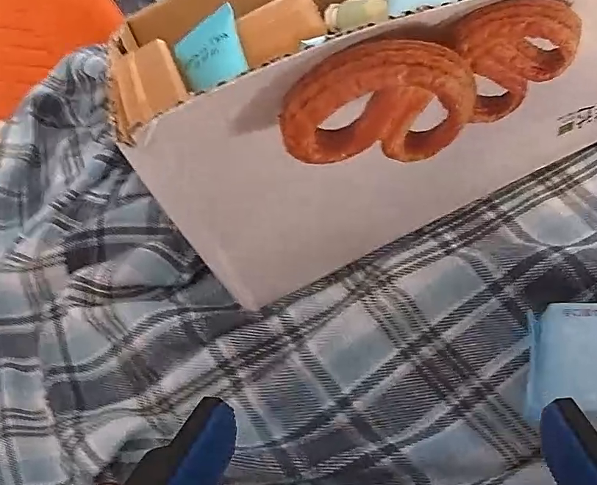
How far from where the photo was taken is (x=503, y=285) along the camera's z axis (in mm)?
145

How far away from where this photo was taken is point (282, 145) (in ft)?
0.44

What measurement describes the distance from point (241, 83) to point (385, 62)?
4.3cm

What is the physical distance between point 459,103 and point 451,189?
1.55 inches

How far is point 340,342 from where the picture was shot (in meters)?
0.15

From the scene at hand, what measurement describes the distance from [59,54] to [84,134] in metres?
0.73

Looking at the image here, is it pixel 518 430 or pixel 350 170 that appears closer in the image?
pixel 518 430

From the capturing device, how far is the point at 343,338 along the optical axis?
0.15m

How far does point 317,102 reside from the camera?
12.7 centimetres

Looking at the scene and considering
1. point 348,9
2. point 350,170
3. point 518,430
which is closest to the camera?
point 518,430

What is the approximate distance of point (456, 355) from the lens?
136mm

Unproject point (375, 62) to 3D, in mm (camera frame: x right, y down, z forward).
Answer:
(21, -53, 124)

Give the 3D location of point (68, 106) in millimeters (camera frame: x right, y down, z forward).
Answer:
(-213, -124, 363)

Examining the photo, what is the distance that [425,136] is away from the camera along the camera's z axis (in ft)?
0.49

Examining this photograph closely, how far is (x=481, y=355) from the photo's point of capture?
13.4 centimetres

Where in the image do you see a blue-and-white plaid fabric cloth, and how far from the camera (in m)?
(389, 343), 0.146 m

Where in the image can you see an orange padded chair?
[29, 20]

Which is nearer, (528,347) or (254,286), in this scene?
(528,347)

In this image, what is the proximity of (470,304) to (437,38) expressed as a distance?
8.9 centimetres
